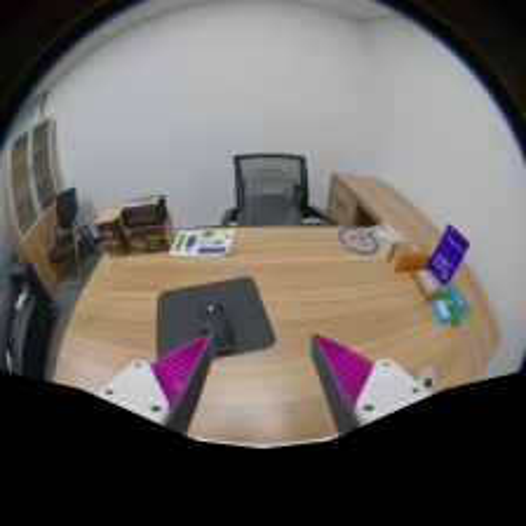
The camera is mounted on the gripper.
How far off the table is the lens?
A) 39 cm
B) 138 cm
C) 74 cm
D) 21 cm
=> A) 39 cm
